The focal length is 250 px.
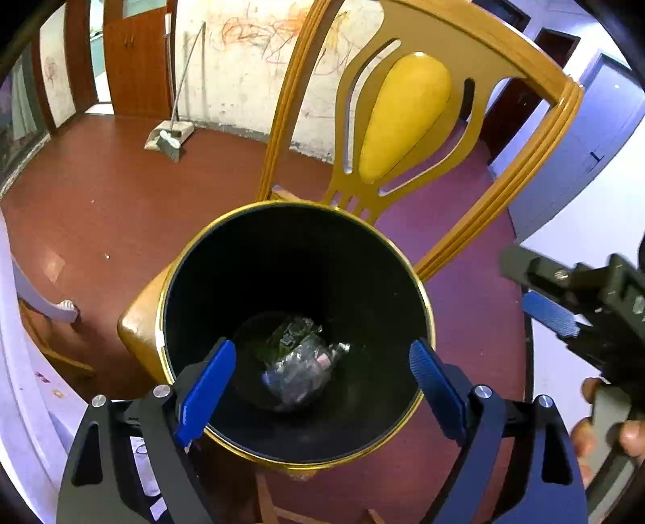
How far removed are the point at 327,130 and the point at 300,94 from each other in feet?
2.995

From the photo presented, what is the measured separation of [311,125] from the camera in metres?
1.147

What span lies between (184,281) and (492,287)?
4.993 feet

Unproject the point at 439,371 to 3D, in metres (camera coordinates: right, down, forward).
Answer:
(0.043, 0.037, 0.080)

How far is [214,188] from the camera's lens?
1.084 m

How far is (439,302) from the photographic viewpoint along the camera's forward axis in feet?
3.535

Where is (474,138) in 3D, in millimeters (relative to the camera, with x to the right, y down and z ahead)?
(217, -191, 266)

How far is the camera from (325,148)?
1253mm

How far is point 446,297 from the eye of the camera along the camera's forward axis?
1099 mm

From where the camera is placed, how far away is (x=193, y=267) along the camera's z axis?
0.745 feet

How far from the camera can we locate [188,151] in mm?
1155

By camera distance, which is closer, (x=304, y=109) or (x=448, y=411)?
(x=448, y=411)

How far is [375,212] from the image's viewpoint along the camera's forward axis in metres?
0.440

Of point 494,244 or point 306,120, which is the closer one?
point 306,120

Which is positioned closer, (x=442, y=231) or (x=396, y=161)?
(x=396, y=161)

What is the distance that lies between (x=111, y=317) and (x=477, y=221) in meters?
1.182

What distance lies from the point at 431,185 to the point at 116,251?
1.837 m

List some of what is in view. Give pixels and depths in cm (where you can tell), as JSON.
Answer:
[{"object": "crumpled clear plastic bag", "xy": [300, 371]}, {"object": "yellow wooden chair", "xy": [403, 117], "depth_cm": 30.4}]
